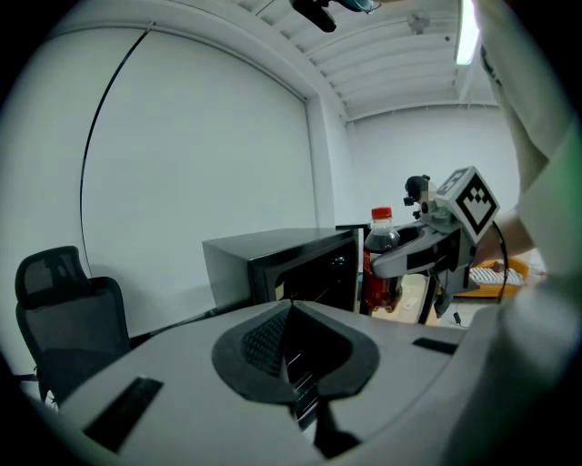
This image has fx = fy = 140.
1. Estimate depth: the point at (240, 173). Measure in cm. Answer in JSON.
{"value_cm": 81.1}
2. Can you measure the point at (262, 151) to the point at (230, 216)? Measure in cm. Answer in JSON.
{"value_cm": 55.6}
3. How far from the camera would you say the point at (364, 201) is? Measure in cm. Answer in JSON.
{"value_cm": 204.8}
4. dist the point at (364, 201) to the point at (320, 308)? Measure in cm. Answer in JSON.
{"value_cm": 234.4}
5. Checking: how far is the point at (320, 308) from my camera right now? Measure in cm. Answer in JSON.
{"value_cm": 9.2}
